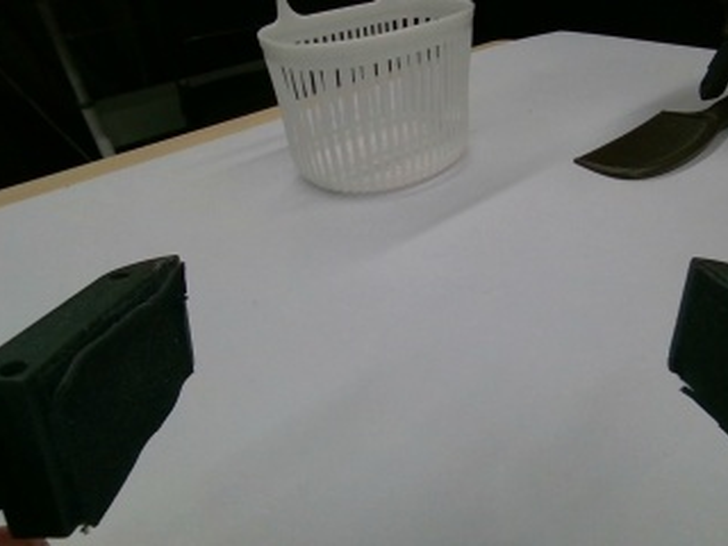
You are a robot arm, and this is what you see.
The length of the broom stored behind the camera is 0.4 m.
Prompt: Give the depth of the surface at (574,485) relative to the camera.
Response: 15.1cm

Prompt: Estimate the distance between the camera and the basket seen at (376,103).
Response: 28.5cm

Prompt: Is the surface at (524,274) out past 50cm from the camera?
Response: no

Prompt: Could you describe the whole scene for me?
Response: A white tabletop fills most of the view, with a slotted white basket near the far edge and a dark, curved, blade-like object to the right. Two dark gripper fingers reach in from the left and right sides. The background beyond the table is very dark.

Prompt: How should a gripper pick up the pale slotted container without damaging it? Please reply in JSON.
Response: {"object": "white slotted basket", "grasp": "the rim or the handle", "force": "gentle", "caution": "avoid squeezing the thin slotted sides"}

Prompt: How far is the point seen at (651,142) beyond the surface at (401,465) as seen from the camera?
Response: 16.2cm

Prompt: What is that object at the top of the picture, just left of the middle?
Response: It is a white plastic basket with slotted sides.

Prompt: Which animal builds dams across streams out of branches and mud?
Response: Beavers build dams out of branches and mud.

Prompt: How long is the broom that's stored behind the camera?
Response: 0.4 m

